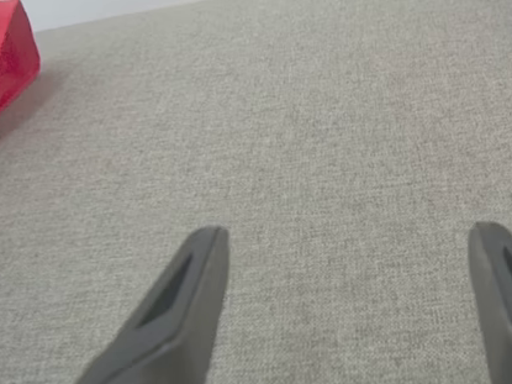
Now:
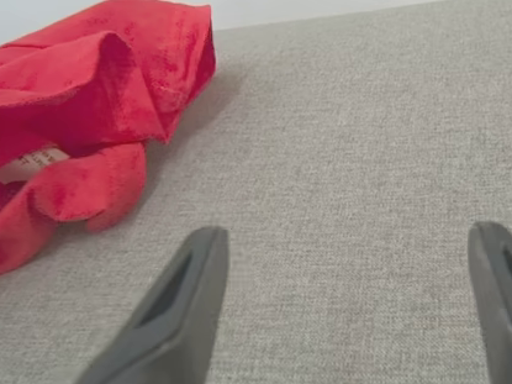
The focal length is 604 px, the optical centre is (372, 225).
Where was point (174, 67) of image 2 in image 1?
out of view
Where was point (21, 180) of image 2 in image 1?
out of view
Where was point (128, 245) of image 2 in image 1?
out of view
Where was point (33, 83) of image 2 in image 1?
out of view
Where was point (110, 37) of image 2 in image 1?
out of view
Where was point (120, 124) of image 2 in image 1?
out of view
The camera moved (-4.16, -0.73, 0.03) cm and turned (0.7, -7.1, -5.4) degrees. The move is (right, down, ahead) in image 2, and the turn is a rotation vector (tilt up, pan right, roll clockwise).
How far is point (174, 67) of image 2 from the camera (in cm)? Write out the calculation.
Same point in image 1: out of view, so can't triangulate
Estimated depth ≈ 27.4 cm
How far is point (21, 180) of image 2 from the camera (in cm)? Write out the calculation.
Same point in image 1: out of view, so can't triangulate
Estimated depth ≈ 22.8 cm
